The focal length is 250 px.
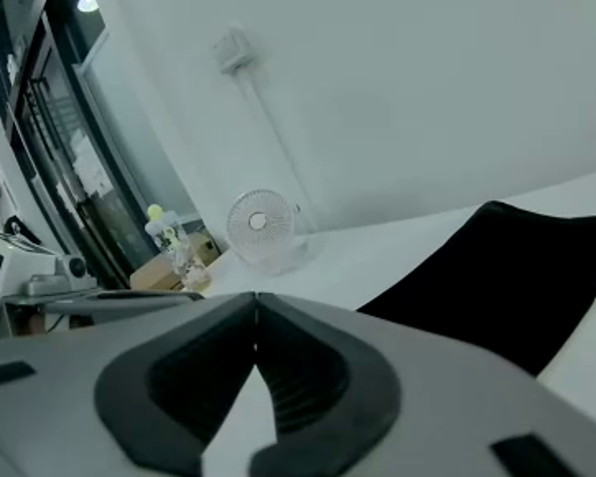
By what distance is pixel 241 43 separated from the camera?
461 mm

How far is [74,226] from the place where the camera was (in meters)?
2.279

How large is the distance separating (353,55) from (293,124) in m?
0.213

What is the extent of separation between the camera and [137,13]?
18.80 inches

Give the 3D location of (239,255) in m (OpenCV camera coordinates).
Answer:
(-0.122, 0.039, 0.525)

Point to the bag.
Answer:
(512, 277)

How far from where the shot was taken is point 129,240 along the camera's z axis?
1832 millimetres

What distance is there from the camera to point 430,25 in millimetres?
351

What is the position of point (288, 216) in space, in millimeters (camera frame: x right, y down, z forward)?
(-18, -45, 511)

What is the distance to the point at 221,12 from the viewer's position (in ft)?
1.426

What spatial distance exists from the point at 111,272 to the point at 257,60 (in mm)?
2628

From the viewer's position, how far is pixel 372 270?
1.427 feet

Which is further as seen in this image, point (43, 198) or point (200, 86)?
point (43, 198)

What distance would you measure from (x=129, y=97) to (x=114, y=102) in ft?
0.664

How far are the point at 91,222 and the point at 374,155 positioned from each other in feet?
8.083

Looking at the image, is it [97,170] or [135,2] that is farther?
[97,170]

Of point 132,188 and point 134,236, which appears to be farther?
point 134,236

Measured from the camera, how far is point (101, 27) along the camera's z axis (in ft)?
3.027
